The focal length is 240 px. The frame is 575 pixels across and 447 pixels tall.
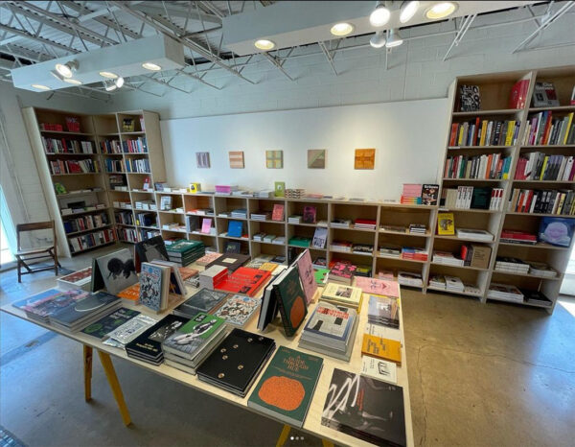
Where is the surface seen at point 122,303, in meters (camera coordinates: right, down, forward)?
(-1.14, 0.55, 1.67)

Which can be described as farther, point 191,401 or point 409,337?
point 409,337

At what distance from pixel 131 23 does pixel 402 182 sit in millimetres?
3703

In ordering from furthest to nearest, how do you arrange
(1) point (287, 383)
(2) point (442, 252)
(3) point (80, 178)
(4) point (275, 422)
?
1. (3) point (80, 178)
2. (2) point (442, 252)
3. (4) point (275, 422)
4. (1) point (287, 383)

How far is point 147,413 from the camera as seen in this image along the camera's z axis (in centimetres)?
175

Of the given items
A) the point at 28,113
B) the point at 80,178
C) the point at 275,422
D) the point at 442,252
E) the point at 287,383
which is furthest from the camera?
the point at 80,178

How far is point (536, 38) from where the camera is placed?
2500 millimetres

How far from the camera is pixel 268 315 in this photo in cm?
139

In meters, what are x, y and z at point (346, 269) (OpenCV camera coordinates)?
(0.54, 0.42, 2.21)

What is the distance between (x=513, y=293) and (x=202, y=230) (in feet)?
14.5

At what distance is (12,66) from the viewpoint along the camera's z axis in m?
3.56

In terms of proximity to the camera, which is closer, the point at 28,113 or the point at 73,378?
the point at 73,378

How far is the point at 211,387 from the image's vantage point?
1096 mm

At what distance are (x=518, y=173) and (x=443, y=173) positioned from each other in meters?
0.71

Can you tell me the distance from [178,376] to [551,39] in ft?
14.2

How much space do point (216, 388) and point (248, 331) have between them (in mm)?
344

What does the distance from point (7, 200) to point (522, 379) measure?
23.0 feet

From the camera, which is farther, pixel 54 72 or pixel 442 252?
pixel 442 252

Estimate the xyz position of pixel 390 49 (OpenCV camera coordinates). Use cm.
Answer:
(121, -204, 284)

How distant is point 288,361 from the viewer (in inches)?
46.9

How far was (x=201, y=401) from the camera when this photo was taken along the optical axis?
183cm

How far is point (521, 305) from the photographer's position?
2.91m

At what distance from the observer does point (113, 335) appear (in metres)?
1.37
